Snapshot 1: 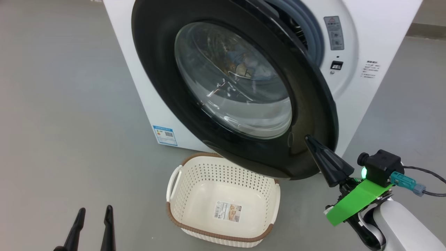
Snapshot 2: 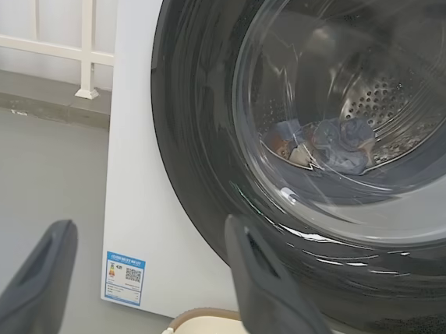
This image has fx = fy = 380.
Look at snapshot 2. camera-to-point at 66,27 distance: 43.0 inches
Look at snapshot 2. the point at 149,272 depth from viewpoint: 23.6 inches
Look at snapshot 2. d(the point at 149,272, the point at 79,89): 33.2 inches
